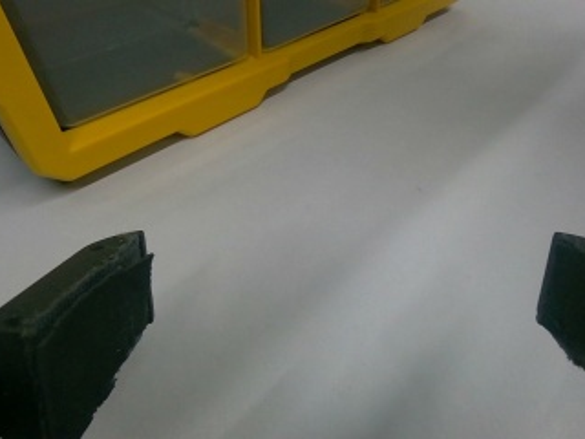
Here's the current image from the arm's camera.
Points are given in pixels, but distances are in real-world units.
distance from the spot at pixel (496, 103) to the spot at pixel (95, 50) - 9.7 inches
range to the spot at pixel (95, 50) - 6.8 inches
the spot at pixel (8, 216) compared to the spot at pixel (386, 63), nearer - the spot at pixel (8, 216)
